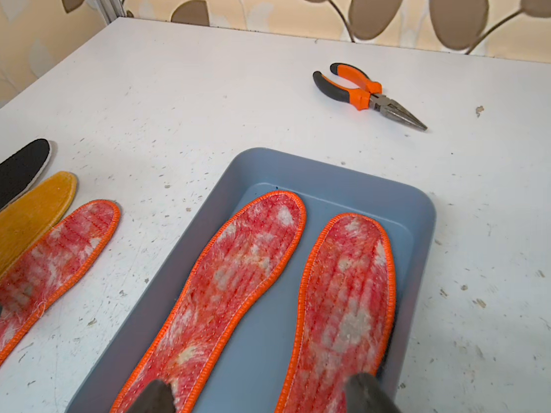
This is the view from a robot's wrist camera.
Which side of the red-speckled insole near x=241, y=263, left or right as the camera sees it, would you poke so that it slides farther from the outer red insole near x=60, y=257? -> left
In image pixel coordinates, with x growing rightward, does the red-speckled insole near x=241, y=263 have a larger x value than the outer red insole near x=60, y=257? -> yes
